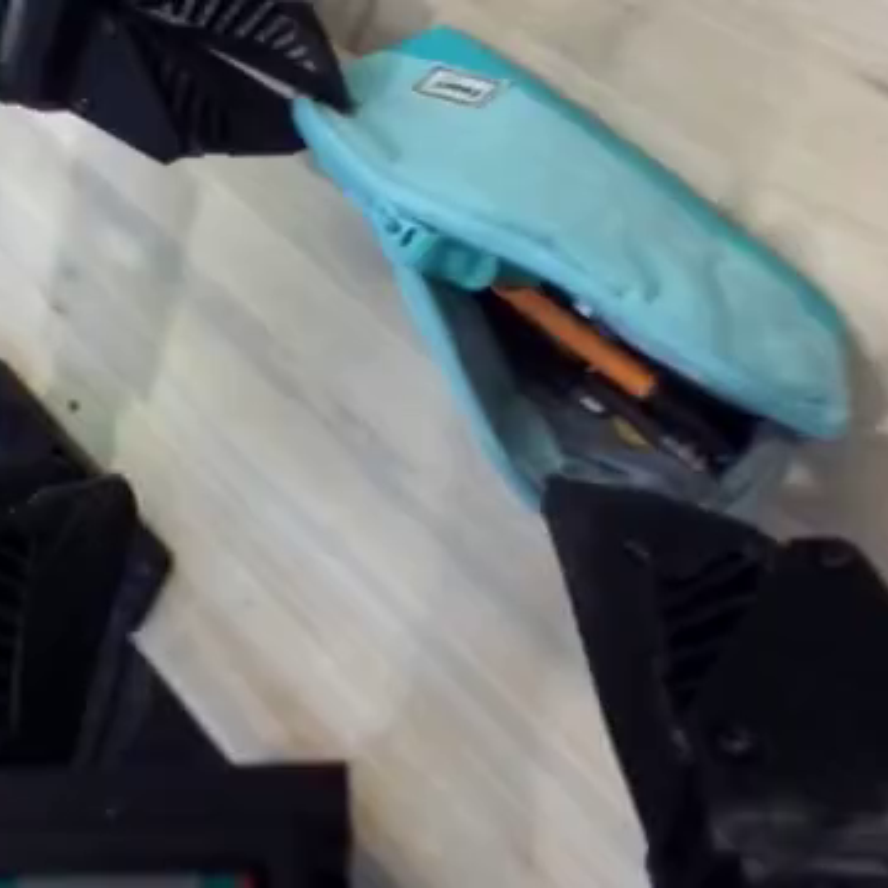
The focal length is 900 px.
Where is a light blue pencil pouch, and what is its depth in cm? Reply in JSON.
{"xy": [501, 188], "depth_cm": 29.8}
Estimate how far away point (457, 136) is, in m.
0.326
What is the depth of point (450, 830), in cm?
43.7
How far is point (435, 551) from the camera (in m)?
0.425
